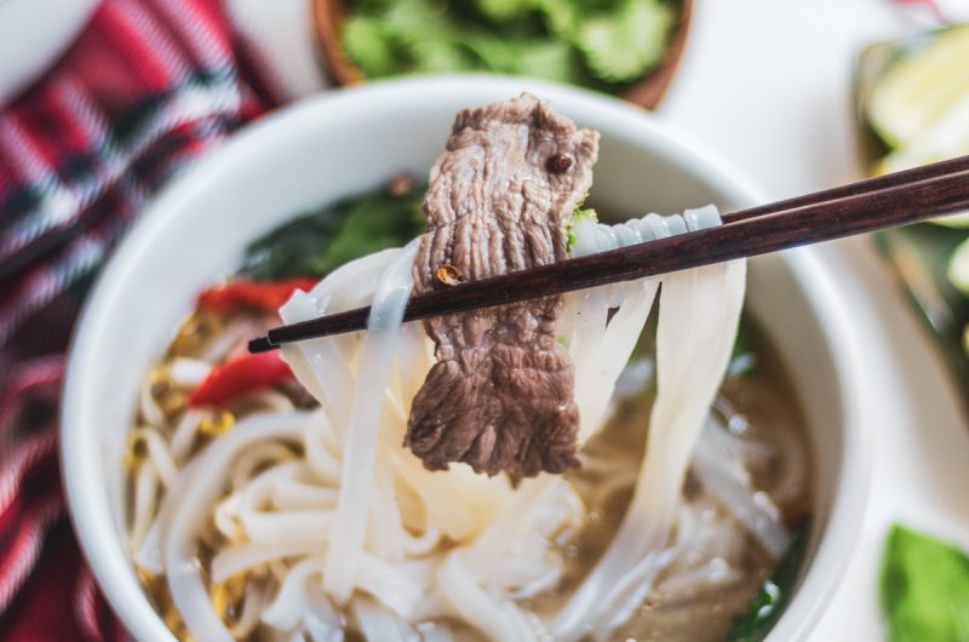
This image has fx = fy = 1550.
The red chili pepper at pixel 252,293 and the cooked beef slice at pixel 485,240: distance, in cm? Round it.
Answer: 9
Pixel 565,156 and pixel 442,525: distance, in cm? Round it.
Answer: 9
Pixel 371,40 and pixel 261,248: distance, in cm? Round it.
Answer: 8
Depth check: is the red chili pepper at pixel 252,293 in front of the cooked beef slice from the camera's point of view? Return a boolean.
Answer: false
